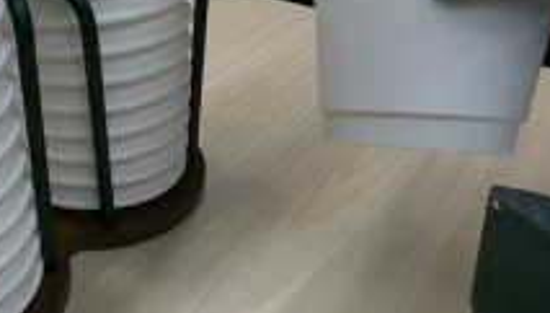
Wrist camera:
The cup @ (419, 14) — depth (cm)? Answer in a sentence.
That's 16.5 centimetres.
The surface at (81, 228) — depth (cm)? Answer in a sentence.
That's 25.1 centimetres.
The surface at (254, 11) — depth (cm)? Answer in a sentence.
That's 50.8 centimetres.
The surface at (228, 218) — depth (cm)? Answer in a sentence.
That's 28.6 centimetres.
The surface at (246, 122) — depth (cm)? Answer in a sentence.
That's 36.2 centimetres.
The surface at (262, 267) — depth (cm)? Answer in a sentence.
That's 26.1 centimetres.
Tell me how far into the scene the surface at (197, 47) sits, measured from the camera. Report lengths in cm. Tell me briefly.
Approximately 26.8 centimetres.
